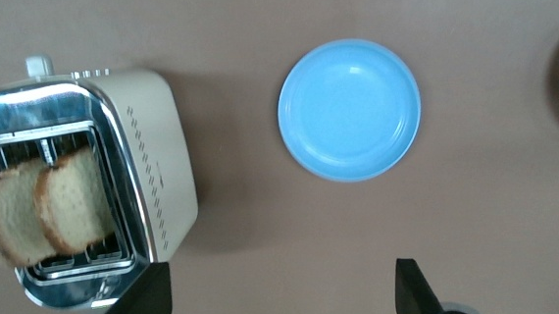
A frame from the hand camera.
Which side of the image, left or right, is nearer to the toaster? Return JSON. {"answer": "left"}
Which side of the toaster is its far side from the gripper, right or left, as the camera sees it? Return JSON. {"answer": "left"}
